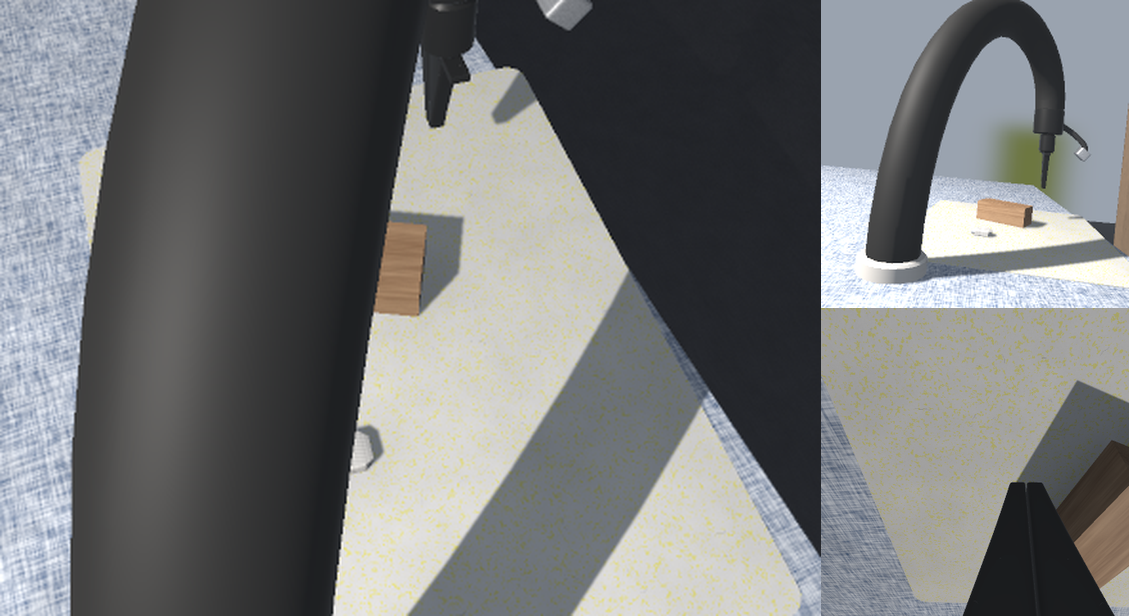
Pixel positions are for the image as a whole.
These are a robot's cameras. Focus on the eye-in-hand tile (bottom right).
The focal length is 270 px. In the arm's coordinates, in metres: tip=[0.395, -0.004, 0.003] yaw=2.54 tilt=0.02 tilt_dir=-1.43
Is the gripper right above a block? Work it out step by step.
Block: at (1125, 509)
Going straight down, the gripper lands at: (1019, 406)
Error right in the image ≈ 0.067 m
Error up in the image ≈ -0.048 m
Image right, in the arm's axes = (cos(yaw), sin(yaw)) = (cos(2.54), sin(2.54)) = (-0.824, 0.566)
Image up, in the arm's axes = (-sin(yaw), cos(yaw)) = (-0.566, -0.824)
Move = error right × image right + error up × image up = 0.067 × (-0.824, 0.566) + (-0.048) × (-0.566, -0.824) = (-0.028, 0.077) m
New position = tip + move = (0.395, -0.004) + (-0.028, 0.077) = (0.367, 0.073) m
Distance to move = √((-0.028)² + 0.077²) = 0.082 m
Lined up (within 0.02 m)? 0.082 ≥ 0.02, so no
